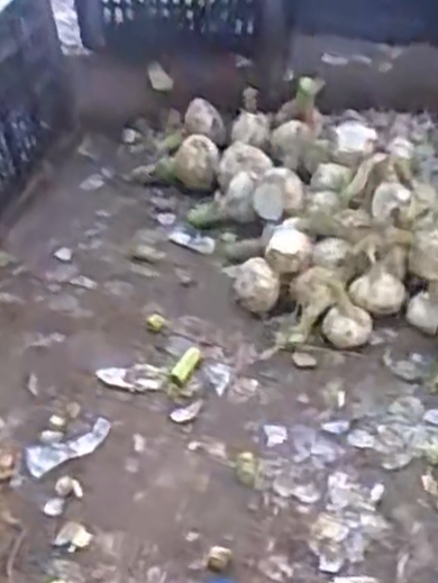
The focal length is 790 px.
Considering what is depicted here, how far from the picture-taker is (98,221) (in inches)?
41.70

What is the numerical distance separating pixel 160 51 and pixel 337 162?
1.024 ft

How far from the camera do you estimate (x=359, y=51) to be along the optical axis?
1244mm

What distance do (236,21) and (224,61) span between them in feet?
0.169

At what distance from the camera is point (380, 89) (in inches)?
49.95

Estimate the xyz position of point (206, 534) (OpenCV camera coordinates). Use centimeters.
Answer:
(-1.2, 21.8, 69.0)

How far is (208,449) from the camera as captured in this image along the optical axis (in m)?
0.756

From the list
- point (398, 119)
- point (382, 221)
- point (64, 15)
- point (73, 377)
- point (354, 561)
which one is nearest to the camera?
point (354, 561)

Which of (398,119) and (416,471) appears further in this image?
(398,119)

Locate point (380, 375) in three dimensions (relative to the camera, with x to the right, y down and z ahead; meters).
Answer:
(0.169, 0.089, 0.825)

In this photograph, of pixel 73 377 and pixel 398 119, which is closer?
pixel 73 377

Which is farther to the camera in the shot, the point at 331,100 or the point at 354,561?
the point at 331,100

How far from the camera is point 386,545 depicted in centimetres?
66.6

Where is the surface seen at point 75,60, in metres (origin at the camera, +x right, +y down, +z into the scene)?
(-0.203, -0.322, 1.213)

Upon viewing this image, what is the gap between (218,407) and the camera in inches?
31.16

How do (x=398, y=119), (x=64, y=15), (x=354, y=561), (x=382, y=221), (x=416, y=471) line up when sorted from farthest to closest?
(x=64, y=15) > (x=398, y=119) > (x=382, y=221) > (x=416, y=471) > (x=354, y=561)

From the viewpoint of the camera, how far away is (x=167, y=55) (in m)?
1.183

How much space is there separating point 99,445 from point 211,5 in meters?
0.679

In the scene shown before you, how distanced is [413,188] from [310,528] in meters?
0.456

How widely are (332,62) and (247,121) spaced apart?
20.5cm

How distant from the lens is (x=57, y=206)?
1077 millimetres

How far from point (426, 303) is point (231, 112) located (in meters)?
0.450

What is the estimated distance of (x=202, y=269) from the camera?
972mm
